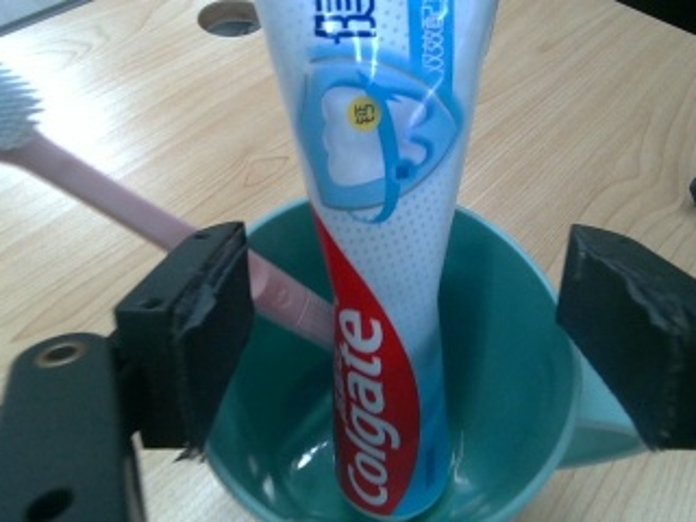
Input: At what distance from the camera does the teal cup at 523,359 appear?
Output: 12.6 centimetres
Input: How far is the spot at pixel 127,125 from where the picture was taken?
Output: 28.3 centimetres
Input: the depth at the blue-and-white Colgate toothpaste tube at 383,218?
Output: 8.8 centimetres
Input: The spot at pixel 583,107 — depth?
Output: 30.8 centimetres
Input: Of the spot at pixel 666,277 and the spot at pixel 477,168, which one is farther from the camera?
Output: The spot at pixel 477,168
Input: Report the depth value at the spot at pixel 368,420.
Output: 11.3 centimetres
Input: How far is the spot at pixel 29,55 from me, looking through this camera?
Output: 31.5 centimetres
